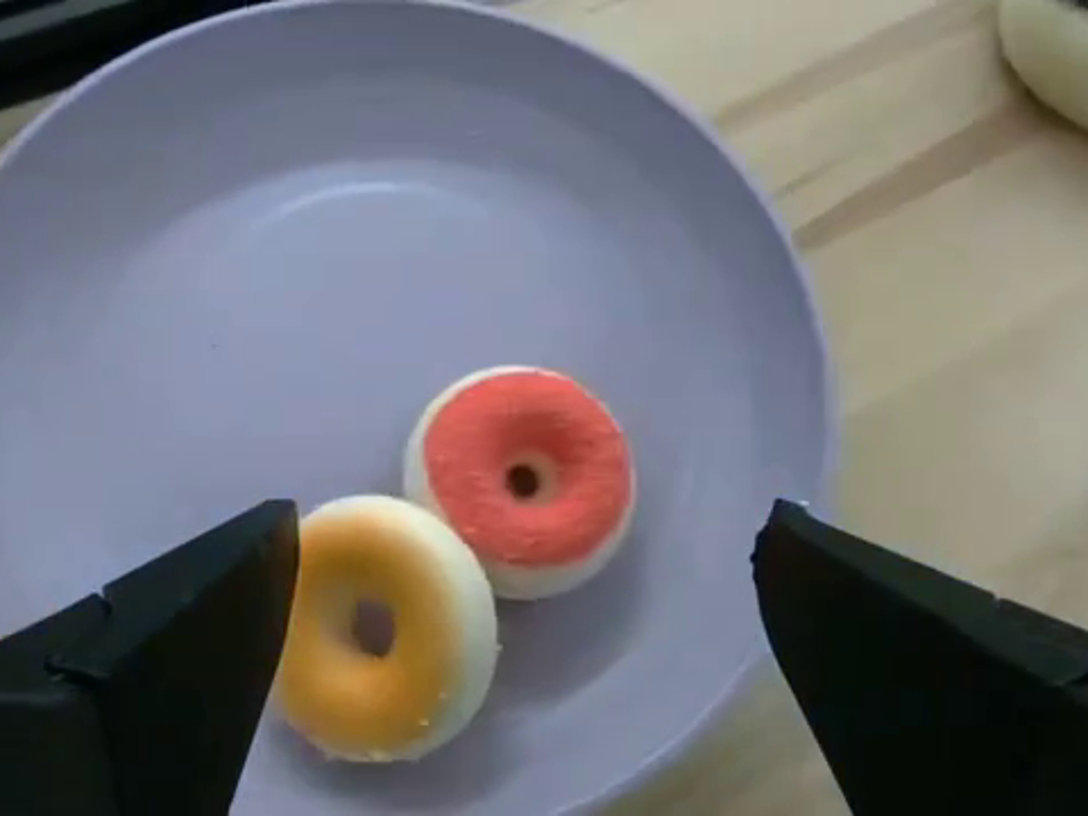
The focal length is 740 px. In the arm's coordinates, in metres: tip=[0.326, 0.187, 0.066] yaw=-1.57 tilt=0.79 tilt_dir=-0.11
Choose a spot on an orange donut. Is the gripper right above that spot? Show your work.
Orange donut: at (381, 622)
Where the gripper would land: (499, 597)
Gap right in the picture ≈ -0.023 m
Gap up in the picture ≈ -0.005 m
Picture right, in the arm's axes = (cos(yaw), sin(yaw)) = (cos(-1.57), sin(-1.57)) = (0.001, -1.000)
Picture up, in the arm's axes = (-sin(yaw), cos(yaw)) = (1.000, 0.001)
Move = gap right * picture right + gap up * picture up = -0.023 * (0.001, -1.000) + (-0.005) * (1.000, 0.001) = (-0.005, 0.023) m
Target = tip + move = (0.326, 0.187) + (-0.005, 0.023) = (0.321, 0.210) m
Length of the move = sqrt((-0.005)^2 + 0.023^2) = 0.024 m
Lined up (within 0.02 m)? 0.024 >= 0.02, so no
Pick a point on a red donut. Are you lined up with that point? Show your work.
Red donut: at (527, 472)
Where the gripper would land: (499, 597)
Gap right in the picture ≈ 0.005 m
Gap up in the picture ≈ 0.025 m
Picture right, in the arm's axes = (cos(yaw), sin(yaw)) = (cos(-1.57), sin(-1.57)) = (0.001, -1.000)
Picture up, in the arm's axes = (-sin(yaw), cos(yaw)) = (1.000, 0.001)
Move = gap right * picture right + gap up * picture up = 0.005 * (0.001, -1.000) + 0.025 * (1.000, 0.001) = (0.025, -0.005) m
Target = tip + move = (0.326, 0.187) + (0.025, -0.005) = (0.351, 0.182) m
Length of the move = sqrt(0.025^2 + (-0.005)^2) = 0.025 m
Lined up (within 0.02 m)? 0.025 >= 0.02, so no
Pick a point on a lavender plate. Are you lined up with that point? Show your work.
Lavender plate: at (196, 252)
Where the gripper would land: (499, 597)
Gap right in the picture ≈ -0.074 m
Gap up in the picture ≈ 0.085 m
Picture right, in the arm's axes = (cos(yaw), sin(yaw)) = (cos(-1.57), sin(-1.57)) = (0.001, -1.000)
Picture up, in the arm's axes = (-sin(yaw), cos(yaw)) = (1.000, 0.001)
Move = gap right * picture right + gap up * picture up = -0.074 * (0.001, -1.000) + 0.085 * (1.000, 0.001) = (0.085, 0.074) m
Target = tip + move = (0.326, 0.187) + (0.085, 0.074) = (0.411, 0.261) m
Length of the move = sqrt(0.085^2 + 0.074^2) = 0.113 m
Lined up (within 0.02 m)? 0.113 >= 0.02, so no
